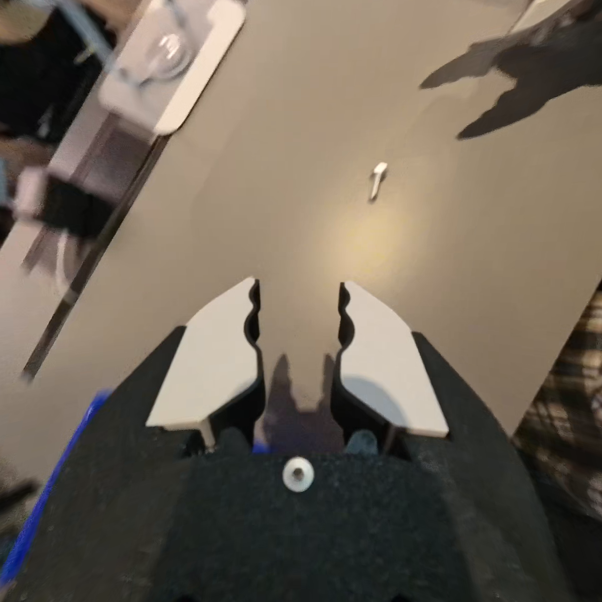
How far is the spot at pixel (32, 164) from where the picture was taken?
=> 121.4 cm.
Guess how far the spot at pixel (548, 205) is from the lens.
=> 29.3 cm.
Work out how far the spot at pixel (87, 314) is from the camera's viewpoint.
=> 37.8 cm.
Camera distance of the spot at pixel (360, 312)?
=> 10.1 cm.
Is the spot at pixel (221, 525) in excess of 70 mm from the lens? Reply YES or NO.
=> NO.
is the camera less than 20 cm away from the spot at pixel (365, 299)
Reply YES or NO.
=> YES.
